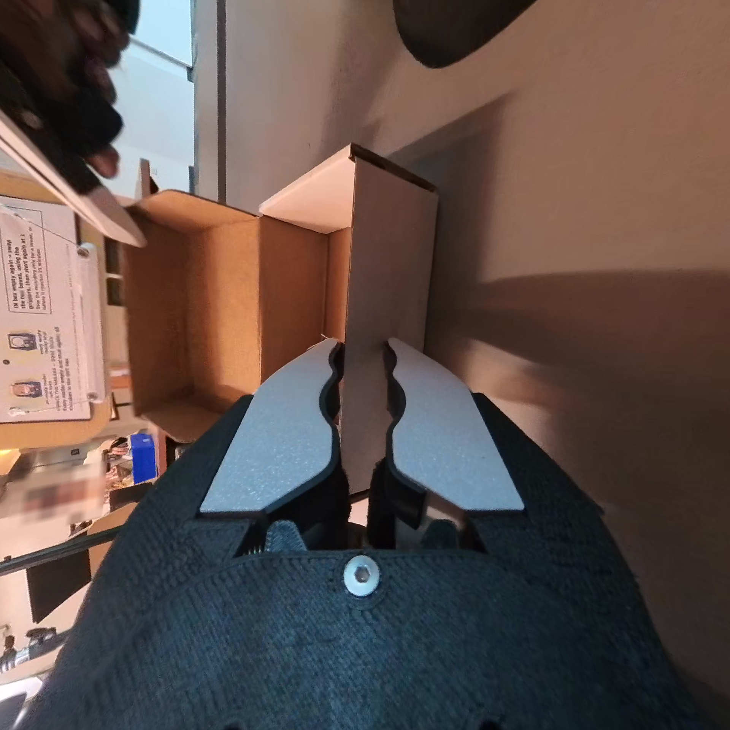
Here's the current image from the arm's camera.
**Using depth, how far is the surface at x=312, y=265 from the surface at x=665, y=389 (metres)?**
They're about 0.199 m apart.

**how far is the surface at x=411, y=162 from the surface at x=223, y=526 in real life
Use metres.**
roughly 0.185 m

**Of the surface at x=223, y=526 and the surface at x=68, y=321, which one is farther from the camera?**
The surface at x=68, y=321 is the farther one.

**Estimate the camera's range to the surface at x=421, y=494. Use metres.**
0.067 m from the camera.

